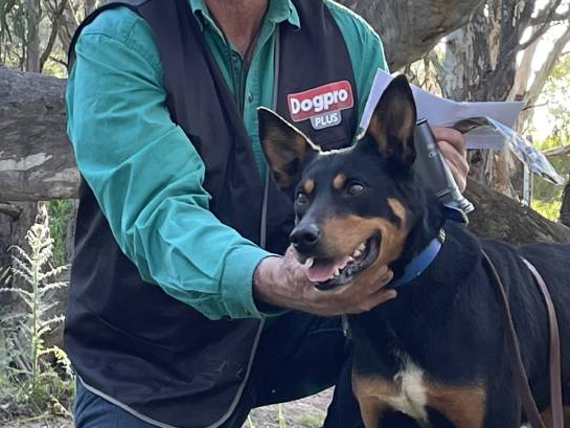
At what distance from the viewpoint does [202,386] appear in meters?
3.26

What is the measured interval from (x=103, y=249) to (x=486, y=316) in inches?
40.4

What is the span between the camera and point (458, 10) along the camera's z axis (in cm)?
596

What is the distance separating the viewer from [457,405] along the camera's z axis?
3.15 m

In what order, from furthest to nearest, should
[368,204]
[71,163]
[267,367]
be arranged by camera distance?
[71,163] → [267,367] → [368,204]

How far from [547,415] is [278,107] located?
4.04 ft

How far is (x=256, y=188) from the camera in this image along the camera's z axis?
3266 mm

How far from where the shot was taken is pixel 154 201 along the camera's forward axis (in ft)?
9.40

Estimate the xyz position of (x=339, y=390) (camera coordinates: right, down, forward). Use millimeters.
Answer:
(161, 520, 3634)

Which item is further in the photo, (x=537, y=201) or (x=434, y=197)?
(x=537, y=201)

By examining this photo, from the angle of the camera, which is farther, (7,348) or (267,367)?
(7,348)

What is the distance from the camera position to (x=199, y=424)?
129 inches

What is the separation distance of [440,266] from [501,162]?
1087 centimetres

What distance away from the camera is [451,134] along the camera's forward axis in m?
3.21

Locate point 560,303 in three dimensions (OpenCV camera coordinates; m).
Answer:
(0.81, 0.27, 3.59)

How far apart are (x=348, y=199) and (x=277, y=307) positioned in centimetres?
32

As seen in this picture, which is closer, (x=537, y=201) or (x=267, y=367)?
(x=267, y=367)

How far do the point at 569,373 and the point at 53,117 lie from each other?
2.72 metres

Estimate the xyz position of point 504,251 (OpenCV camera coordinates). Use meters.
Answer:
(0.65, 0.11, 3.58)

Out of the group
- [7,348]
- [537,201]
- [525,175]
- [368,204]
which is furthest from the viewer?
[537,201]

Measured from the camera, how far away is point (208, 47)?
328 cm

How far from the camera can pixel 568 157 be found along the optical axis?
20321 millimetres

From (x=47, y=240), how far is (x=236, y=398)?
135 inches
